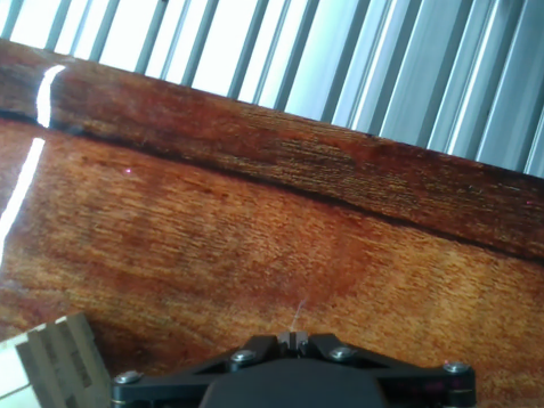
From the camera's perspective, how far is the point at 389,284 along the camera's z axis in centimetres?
40.8

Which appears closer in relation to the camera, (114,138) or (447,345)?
(447,345)

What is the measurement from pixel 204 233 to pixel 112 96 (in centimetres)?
13.7

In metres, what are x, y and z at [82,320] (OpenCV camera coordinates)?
(-0.150, 0.093, 0.423)

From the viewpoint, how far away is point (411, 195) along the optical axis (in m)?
0.410

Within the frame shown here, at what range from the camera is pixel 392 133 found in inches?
16.31

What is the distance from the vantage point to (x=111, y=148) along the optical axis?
435 millimetres

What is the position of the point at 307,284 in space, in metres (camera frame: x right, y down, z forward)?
(0.029, 0.065, 0.415)

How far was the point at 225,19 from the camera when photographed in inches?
17.00

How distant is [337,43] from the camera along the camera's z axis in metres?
0.423

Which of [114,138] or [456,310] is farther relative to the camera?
[114,138]

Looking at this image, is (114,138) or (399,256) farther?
(114,138)

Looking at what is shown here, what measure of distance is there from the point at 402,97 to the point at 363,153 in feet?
0.184

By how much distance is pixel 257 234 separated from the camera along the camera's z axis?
42.1 cm

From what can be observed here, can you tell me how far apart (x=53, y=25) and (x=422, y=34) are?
0.308 meters

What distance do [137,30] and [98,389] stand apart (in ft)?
0.946

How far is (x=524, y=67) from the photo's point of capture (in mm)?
408

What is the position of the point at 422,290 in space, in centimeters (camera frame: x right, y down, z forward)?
(12.0, 6.9, 40.6)

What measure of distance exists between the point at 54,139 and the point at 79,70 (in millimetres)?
61

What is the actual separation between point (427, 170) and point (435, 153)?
0.015 metres

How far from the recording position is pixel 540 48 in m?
0.407
